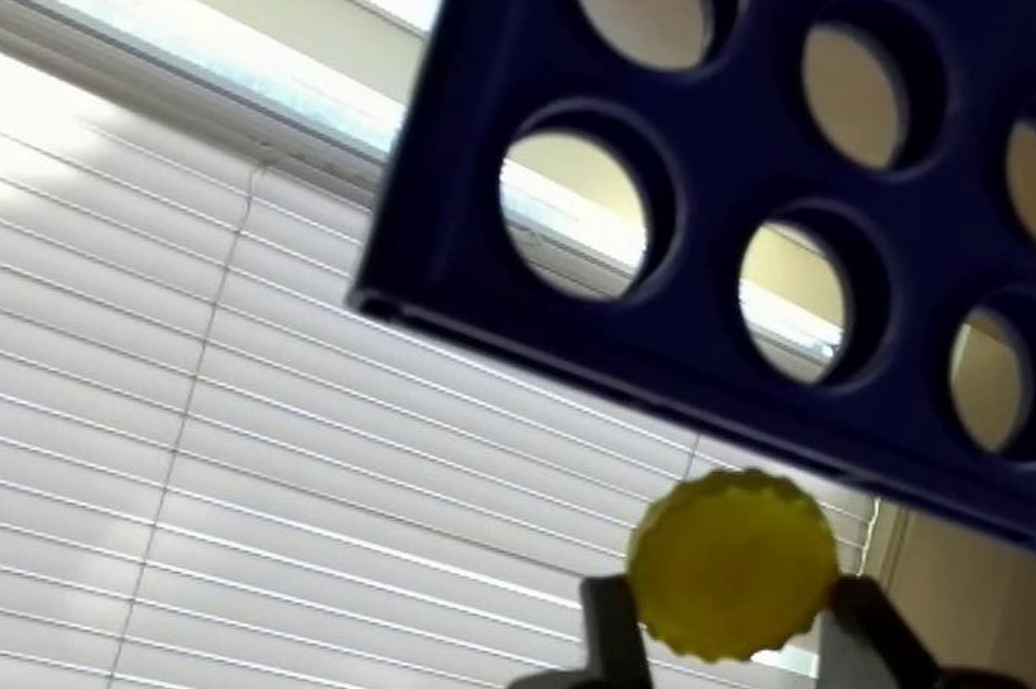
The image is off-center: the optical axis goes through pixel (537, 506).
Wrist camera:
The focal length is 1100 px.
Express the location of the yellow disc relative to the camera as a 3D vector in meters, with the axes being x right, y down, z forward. [0.029, 0.006, 0.160]
